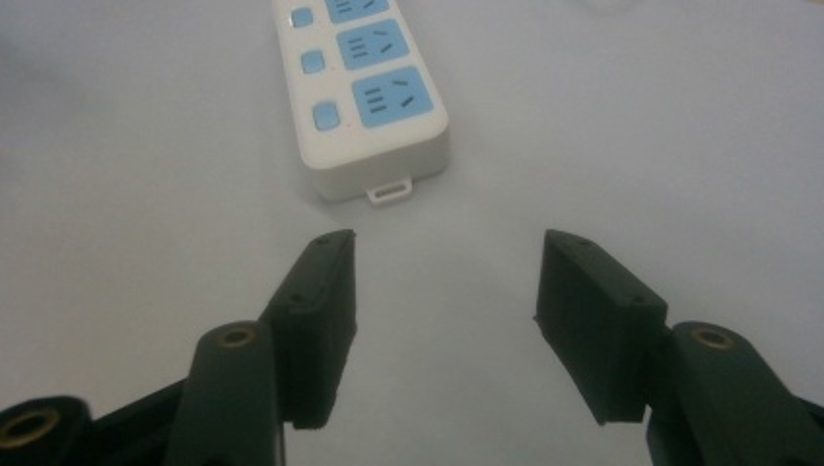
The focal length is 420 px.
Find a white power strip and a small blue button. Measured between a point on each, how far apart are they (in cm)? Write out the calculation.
White power strip: at (368, 105), depth ≈ 20.3 cm
Small blue button: at (325, 111), depth ≈ 20.5 cm
Offset across the image ≈ 2.1 cm
Depth offset = 20.5 - 20.3 = 0.2 cm
Total distance = √(offset across the image² + depth offset²) = √(2.1² + 0.2²) = 2.1 cm
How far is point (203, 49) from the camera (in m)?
0.287
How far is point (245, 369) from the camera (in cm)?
6.1
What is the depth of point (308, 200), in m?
0.216
